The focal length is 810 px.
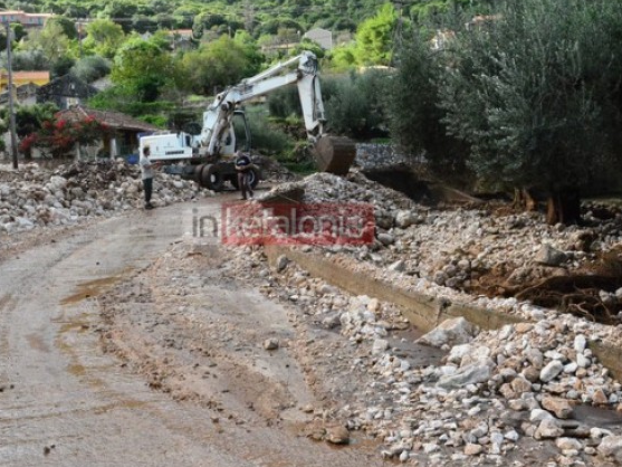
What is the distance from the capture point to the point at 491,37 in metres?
13.9

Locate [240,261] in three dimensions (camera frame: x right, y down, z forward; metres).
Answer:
(-1.18, 0.47, 13.62)

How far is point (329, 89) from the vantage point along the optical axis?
150ft

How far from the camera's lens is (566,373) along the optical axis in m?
6.86

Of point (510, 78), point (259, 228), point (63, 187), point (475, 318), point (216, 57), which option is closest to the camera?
point (475, 318)

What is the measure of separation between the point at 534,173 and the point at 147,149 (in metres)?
22.3

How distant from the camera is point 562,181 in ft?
42.6

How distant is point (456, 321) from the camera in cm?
830

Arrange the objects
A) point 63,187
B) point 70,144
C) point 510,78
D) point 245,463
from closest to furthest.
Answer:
1. point 245,463
2. point 510,78
3. point 63,187
4. point 70,144

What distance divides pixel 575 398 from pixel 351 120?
3729cm

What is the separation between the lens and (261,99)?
5666 centimetres

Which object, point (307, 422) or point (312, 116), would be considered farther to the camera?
point (312, 116)

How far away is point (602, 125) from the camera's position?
460 inches

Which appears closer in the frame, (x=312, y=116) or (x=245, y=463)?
(x=245, y=463)

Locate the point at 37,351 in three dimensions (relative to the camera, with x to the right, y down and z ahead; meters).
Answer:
(-2.75, 1.19, 8.14)

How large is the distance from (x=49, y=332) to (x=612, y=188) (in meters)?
14.9

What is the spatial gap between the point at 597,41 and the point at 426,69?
1152 cm

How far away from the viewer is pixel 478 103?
13885mm

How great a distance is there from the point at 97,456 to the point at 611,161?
1015 cm

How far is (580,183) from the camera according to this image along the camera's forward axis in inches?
539

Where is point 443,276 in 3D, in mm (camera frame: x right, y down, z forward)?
(1961, 631, 12157)

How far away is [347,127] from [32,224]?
25995mm

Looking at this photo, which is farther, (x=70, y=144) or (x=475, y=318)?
(x=70, y=144)
